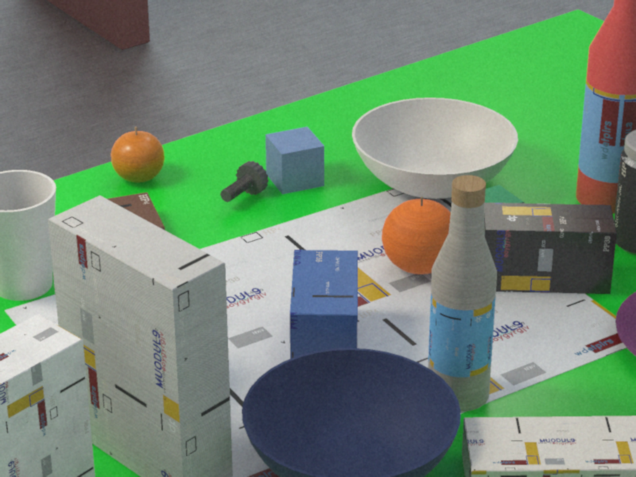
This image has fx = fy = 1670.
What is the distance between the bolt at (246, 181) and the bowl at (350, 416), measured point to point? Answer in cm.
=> 44 cm
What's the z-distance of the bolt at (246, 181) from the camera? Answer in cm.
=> It's roughly 192 cm from the lens.
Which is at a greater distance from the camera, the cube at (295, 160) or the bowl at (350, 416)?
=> The cube is the farther one.
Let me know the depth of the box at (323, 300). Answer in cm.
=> 162 cm or so.
